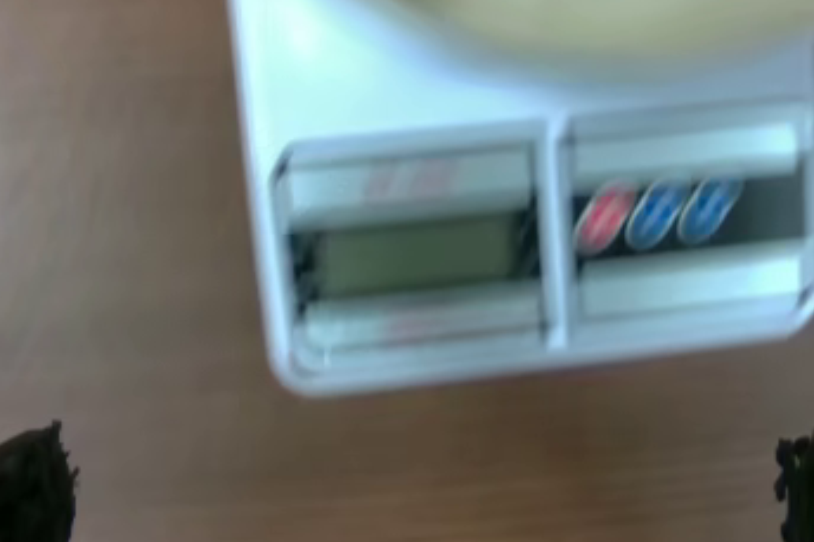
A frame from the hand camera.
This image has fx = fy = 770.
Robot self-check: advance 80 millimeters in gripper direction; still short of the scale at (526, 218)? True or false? True.
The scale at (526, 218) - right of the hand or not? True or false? True.
